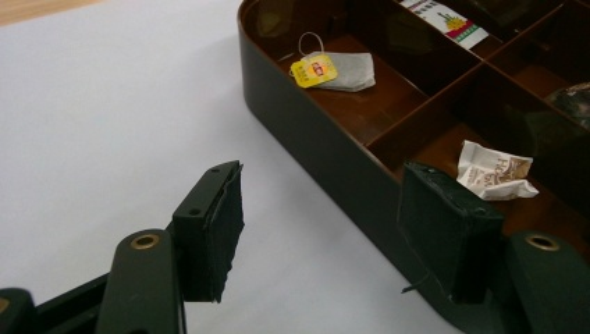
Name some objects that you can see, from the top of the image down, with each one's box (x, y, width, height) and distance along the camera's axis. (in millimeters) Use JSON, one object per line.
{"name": "brown plastic compartment tray", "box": [238, 0, 352, 333], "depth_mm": 239}
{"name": "white red packet", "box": [401, 0, 87, 49], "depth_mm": 284}
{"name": "tea bag", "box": [316, 51, 60, 41], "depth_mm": 237}
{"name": "tea bag", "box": [456, 141, 83, 59], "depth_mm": 198}

